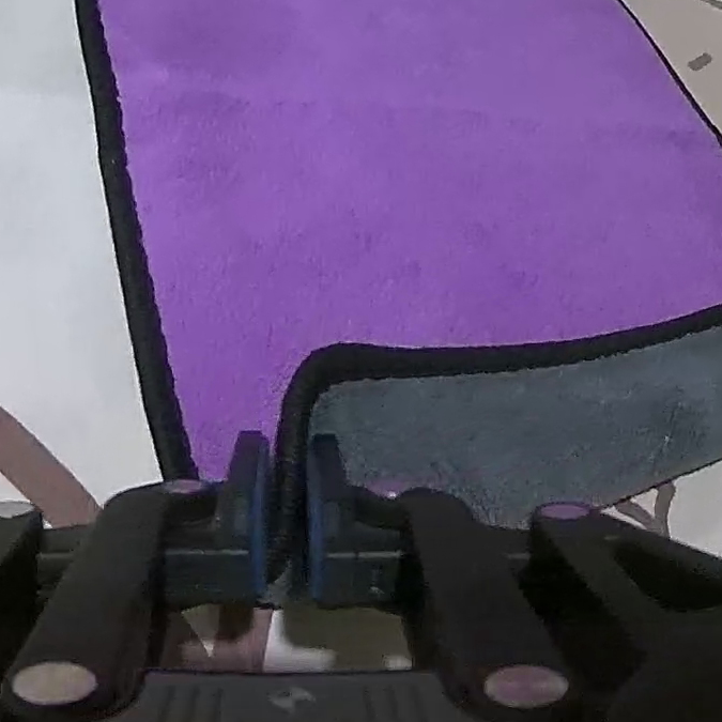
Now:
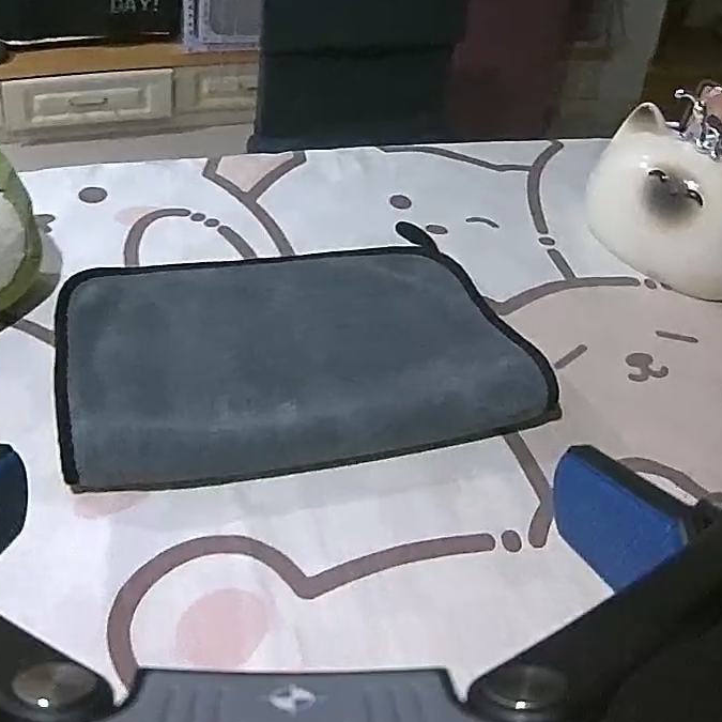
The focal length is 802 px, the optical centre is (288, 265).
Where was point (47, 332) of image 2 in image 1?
out of view
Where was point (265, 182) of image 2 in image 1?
out of view
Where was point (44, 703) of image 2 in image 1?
on the gripper
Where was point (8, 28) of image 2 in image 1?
out of view
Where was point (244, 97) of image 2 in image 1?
out of view
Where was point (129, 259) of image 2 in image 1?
out of view
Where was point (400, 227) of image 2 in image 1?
out of view
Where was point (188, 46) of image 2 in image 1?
out of view
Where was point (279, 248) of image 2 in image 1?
out of view
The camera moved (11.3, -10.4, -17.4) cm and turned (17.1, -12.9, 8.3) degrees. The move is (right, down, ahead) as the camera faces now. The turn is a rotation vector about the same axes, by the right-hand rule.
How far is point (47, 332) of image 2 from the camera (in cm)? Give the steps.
Same point in image 1: out of view, so can't triangulate
Depth by eye: about 52.5 cm
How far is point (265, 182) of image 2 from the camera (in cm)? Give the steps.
Same point in image 1: out of view, so can't triangulate
Depth by eye: about 69.3 cm
